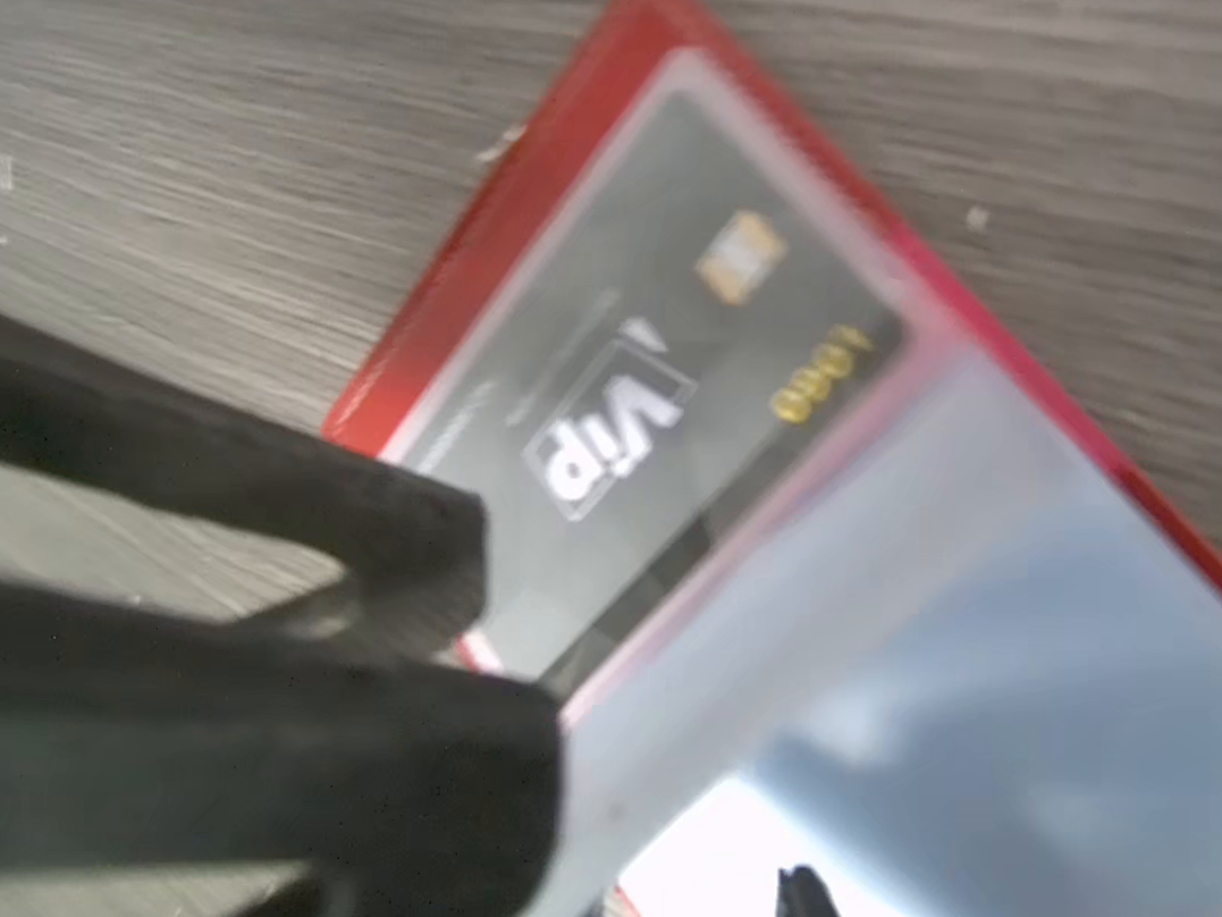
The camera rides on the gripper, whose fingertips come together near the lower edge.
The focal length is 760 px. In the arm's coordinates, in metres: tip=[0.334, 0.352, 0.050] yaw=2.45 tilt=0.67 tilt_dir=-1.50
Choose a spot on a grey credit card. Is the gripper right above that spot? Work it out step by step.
Grey credit card: pixel (688, 334)
Spot straight below the gripper: (783, 798)
Offset right in the image ≈ -0.014 m
Offset up in the image ≈ 0.070 m
Image right, in the arm's axes = (cos(yaw), sin(yaw)) = (cos(2.45), sin(2.45)) = (-0.770, 0.638)
Image up, in the arm's axes = (-sin(yaw), cos(yaw)) = (-0.638, -0.770)
Move = offset right × image right + offset up × image up = -0.014 × (-0.770, 0.638) + 0.070 × (-0.638, -0.770) = (-0.034, -0.063) m
Target = tip + move = (0.334, 0.352) + (-0.034, -0.063) = (0.300, 0.289) m
Length of the move = √((-0.034)² + (-0.063)²) = 0.072 m
Lined up (within 0.02 m)? 0.072 ≥ 0.02, so no
